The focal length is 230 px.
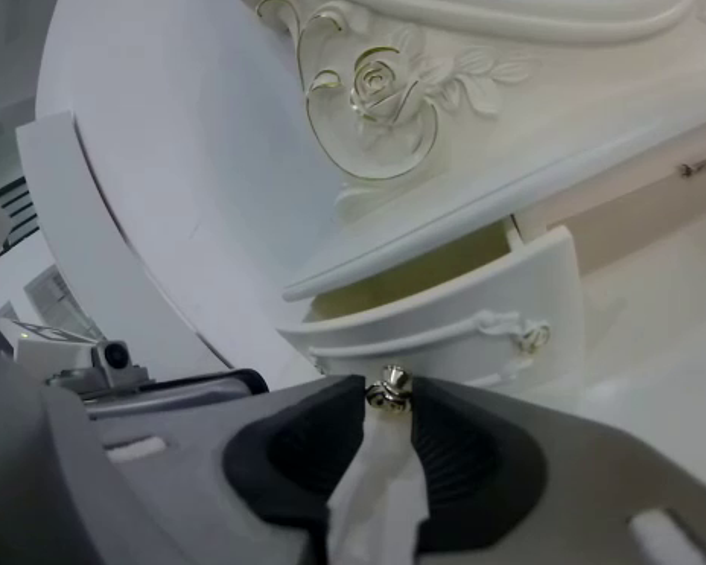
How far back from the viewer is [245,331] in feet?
1.96

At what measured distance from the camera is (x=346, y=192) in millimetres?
239

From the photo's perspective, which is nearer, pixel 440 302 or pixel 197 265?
pixel 440 302

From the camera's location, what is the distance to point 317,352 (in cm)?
13.4

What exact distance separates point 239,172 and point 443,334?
37.1 cm

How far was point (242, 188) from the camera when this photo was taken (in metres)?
0.34

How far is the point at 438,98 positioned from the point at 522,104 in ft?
0.24

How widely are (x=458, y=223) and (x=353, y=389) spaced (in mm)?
84

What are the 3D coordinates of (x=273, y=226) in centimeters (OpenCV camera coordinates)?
(-12.9, -8.8, 35.7)

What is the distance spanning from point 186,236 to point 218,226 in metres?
0.14

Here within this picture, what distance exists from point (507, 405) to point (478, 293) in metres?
0.04

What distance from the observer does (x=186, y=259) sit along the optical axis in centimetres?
53.4

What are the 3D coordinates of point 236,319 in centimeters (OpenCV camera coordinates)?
(-30.3, 9.6, 58.0)

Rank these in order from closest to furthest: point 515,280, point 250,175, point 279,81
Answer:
point 515,280 < point 279,81 < point 250,175

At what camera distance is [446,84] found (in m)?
0.14

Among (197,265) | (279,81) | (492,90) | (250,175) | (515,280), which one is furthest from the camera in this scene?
(197,265)

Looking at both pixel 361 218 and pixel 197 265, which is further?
pixel 197 265

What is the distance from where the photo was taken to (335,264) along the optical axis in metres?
0.13

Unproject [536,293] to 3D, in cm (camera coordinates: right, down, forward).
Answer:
(7.6, 0.6, 7.8)

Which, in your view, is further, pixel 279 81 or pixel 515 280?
pixel 279 81

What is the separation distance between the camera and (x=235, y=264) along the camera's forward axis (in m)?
0.45

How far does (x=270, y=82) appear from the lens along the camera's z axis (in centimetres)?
23.0

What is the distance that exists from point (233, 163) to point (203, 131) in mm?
87
